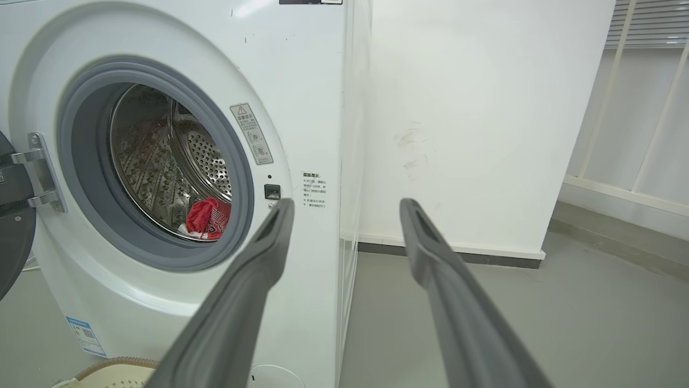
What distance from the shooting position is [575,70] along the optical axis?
766mm

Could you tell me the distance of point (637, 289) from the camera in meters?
0.876

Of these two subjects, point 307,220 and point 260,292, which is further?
point 307,220

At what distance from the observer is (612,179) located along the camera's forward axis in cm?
118.7

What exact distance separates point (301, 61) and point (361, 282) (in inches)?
31.33

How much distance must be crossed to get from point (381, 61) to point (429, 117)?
24.4 centimetres

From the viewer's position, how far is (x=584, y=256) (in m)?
1.068

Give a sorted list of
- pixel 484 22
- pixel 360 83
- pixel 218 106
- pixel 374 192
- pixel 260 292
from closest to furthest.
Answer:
pixel 260 292, pixel 218 106, pixel 360 83, pixel 484 22, pixel 374 192

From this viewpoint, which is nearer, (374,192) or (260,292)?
(260,292)

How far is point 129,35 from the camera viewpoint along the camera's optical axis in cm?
32.3

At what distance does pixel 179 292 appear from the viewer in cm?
48.3

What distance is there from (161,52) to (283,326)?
440mm

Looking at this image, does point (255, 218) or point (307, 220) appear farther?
point (255, 218)

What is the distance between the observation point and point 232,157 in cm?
36.4

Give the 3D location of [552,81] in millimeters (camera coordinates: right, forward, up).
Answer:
(638, 787, 338)

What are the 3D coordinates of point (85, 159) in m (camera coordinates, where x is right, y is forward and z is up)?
(-0.441, 0.437, 0.056)

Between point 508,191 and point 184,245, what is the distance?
987mm

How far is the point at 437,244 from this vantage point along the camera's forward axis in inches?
3.41

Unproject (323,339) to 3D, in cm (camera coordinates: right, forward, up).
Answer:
(-3.3, 44.5, -24.9)

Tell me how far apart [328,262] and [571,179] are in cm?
147.8

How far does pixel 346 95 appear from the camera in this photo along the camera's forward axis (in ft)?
1.025

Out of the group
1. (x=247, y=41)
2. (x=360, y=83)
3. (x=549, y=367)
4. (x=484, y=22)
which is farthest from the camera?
(x=484, y=22)

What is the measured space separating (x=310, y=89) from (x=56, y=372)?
34.07 inches
